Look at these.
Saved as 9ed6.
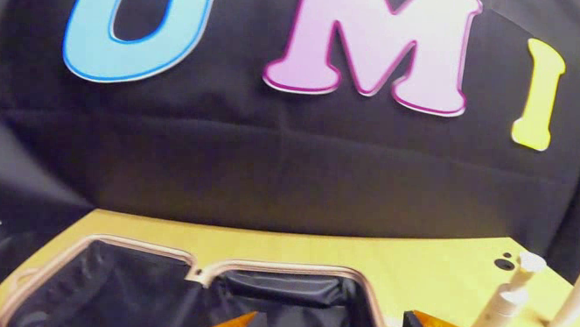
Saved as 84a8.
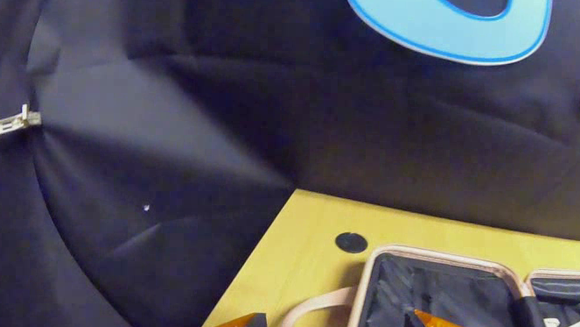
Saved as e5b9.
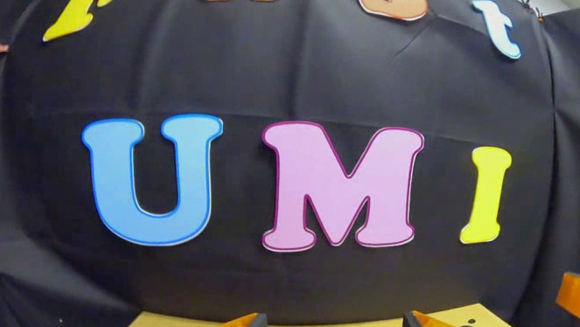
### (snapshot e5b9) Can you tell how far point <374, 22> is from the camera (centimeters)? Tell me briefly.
I'd say 56.5 cm.

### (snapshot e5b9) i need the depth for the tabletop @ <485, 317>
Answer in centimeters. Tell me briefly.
Estimated at 59.3 cm.

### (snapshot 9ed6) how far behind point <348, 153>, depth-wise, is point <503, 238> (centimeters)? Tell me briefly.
8.0 cm, approximately.

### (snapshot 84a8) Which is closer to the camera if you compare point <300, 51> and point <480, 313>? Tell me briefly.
I'd say point <480, 313>.

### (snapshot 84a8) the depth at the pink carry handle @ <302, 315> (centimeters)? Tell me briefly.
Approximately 30.7 cm.

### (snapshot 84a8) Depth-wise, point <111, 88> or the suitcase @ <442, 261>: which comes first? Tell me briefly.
The suitcase @ <442, 261> sits closer.

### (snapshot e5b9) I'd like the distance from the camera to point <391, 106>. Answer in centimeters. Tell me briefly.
It's 57.3 cm away.

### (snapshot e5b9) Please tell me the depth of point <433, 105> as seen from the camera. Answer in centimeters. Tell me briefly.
I'd estimate 58.1 cm.

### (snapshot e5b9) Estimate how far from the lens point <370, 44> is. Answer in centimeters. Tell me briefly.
Its depth is about 56.5 cm.

